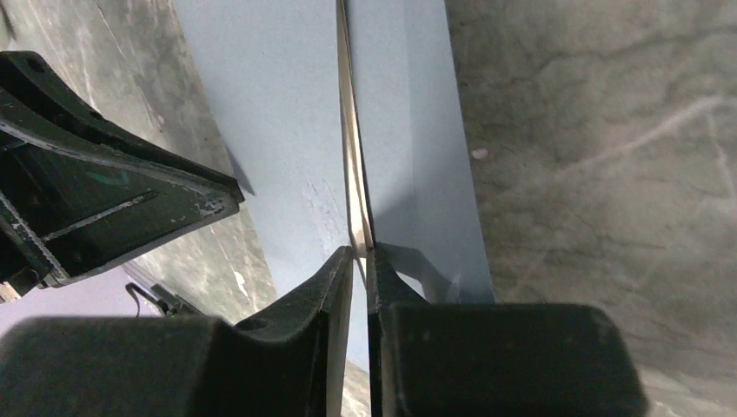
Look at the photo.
the point at (x=557, y=190) distance from lens (cm) = 9
camera-to-point at (x=28, y=113) distance (cm) = 15
camera proximity the point at (x=353, y=245) vs the point at (x=556, y=231) = point at (x=556, y=231)
camera range to the point at (x=653, y=356) (cm) = 10
depth reading for the point at (x=136, y=162) (cm) = 17
